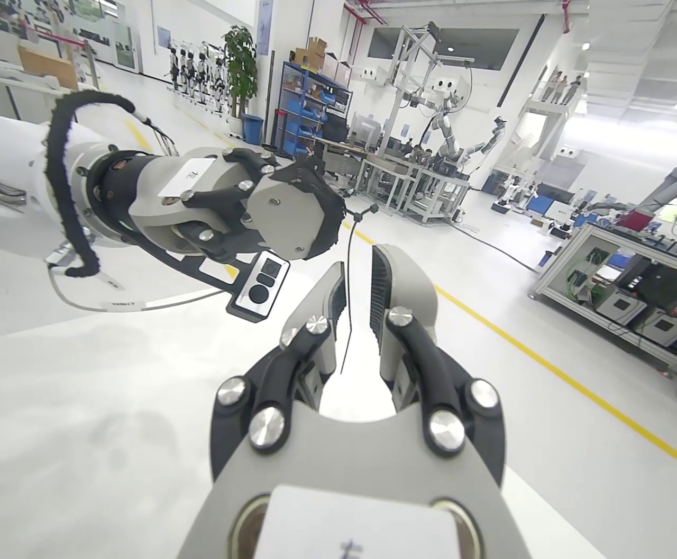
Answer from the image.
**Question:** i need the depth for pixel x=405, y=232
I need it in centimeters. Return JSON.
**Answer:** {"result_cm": 327.6}

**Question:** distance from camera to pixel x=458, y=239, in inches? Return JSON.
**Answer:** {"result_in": 146.6}

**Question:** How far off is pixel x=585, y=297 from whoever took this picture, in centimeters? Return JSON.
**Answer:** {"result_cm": 242.2}

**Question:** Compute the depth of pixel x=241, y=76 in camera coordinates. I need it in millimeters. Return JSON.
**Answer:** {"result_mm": 4342}

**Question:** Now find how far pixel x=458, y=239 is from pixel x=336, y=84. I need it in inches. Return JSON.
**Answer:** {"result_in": 139.5}

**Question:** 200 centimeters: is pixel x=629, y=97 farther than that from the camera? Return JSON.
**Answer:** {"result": true}

